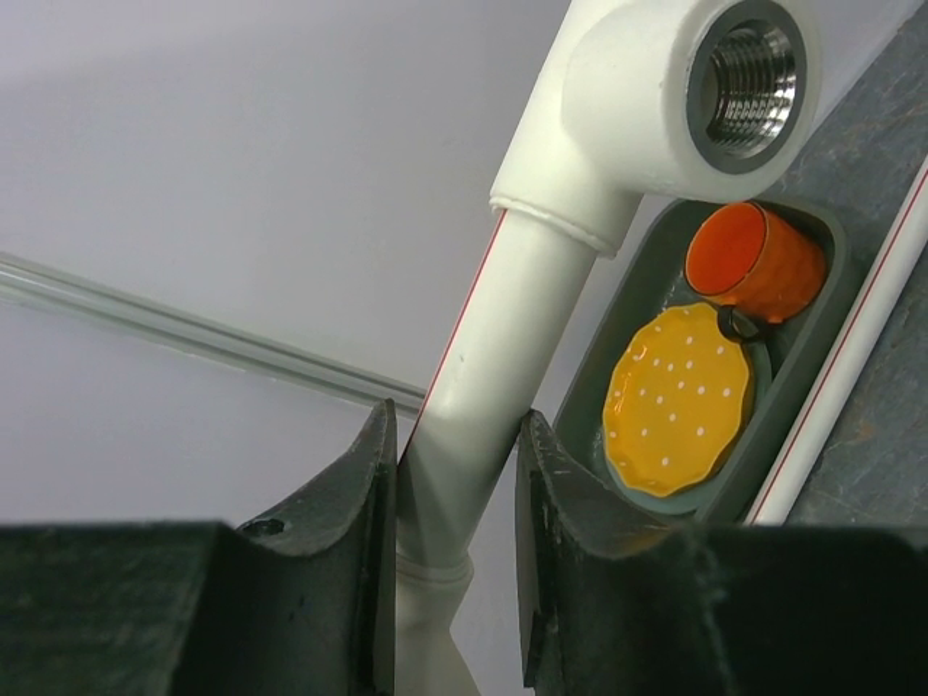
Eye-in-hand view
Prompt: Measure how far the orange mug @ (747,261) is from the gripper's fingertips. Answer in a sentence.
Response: Distance is 402 mm.

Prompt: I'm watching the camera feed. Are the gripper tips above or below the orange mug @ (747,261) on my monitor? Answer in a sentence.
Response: The gripper tips appear below the orange mug @ (747,261) in the shot.

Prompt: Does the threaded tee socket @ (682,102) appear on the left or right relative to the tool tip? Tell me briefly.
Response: From what I can see, right.

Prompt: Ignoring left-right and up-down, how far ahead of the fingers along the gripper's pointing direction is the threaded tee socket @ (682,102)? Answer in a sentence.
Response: That'd be 10 mm.

